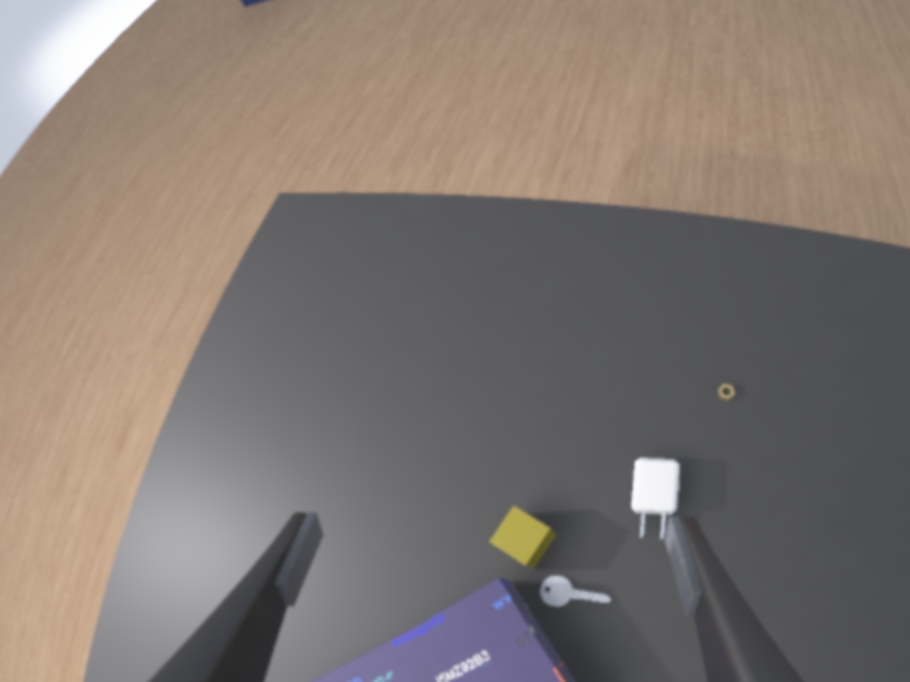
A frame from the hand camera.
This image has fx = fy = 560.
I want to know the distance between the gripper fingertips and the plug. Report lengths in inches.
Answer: 9.2 inches.
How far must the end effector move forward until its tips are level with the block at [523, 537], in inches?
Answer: 6.2 inches.
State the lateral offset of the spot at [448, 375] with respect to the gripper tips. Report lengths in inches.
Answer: Left 2.0 inches.
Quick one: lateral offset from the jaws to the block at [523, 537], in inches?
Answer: Right 0.2 inches.
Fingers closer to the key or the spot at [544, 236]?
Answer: The key.
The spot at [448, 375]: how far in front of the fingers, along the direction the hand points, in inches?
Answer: 10.9 inches.
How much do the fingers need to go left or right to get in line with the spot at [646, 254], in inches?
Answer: Right 4.0 inches.
